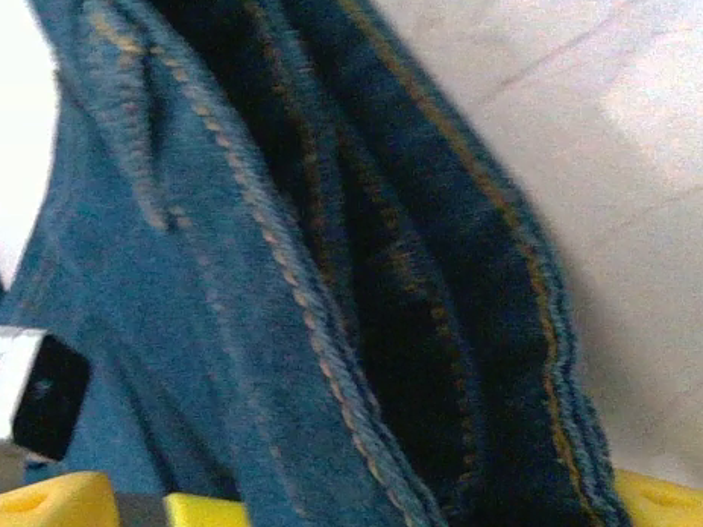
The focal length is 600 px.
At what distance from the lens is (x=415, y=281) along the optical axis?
113 millimetres

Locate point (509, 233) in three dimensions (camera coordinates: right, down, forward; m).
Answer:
(0.027, -0.005, 0.104)

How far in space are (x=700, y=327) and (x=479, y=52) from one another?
5.6 centimetres

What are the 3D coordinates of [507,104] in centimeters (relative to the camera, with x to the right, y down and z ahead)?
(2.6, -2.7, 10.2)

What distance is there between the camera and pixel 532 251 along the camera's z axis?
0.332ft

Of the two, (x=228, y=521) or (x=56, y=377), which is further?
(x=56, y=377)

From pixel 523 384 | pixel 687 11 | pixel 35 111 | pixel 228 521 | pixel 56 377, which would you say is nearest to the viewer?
pixel 687 11

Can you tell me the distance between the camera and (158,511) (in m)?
0.18

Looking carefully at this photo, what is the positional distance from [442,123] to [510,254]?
0.089ft

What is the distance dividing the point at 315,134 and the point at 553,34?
46 mm

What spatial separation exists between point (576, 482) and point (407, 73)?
7.6 cm

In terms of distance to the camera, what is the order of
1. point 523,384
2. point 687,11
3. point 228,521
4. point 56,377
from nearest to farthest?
point 687,11 < point 523,384 < point 228,521 < point 56,377

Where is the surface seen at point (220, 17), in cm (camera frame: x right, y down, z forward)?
(-2.7, -5.1, 12.4)

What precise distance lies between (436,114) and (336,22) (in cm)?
3.0

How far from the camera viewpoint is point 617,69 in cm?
8.8

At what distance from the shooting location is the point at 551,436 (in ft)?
0.30

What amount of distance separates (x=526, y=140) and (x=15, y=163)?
360mm

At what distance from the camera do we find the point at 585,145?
0.09 meters

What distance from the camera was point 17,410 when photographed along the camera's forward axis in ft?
0.66

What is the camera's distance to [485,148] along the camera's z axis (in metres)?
0.11

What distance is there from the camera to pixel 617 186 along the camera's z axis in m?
0.09

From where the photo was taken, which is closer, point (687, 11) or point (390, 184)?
point (687, 11)

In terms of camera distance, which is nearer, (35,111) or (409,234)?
(409,234)
